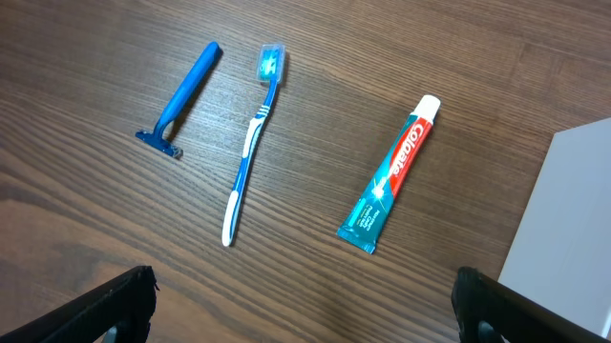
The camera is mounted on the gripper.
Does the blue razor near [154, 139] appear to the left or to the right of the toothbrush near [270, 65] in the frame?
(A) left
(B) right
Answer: (A)
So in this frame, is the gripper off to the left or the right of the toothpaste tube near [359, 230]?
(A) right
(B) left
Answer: (B)
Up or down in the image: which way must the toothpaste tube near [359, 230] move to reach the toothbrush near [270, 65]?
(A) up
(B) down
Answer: (A)
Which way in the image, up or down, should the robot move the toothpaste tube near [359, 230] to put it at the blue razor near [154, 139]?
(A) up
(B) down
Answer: (A)
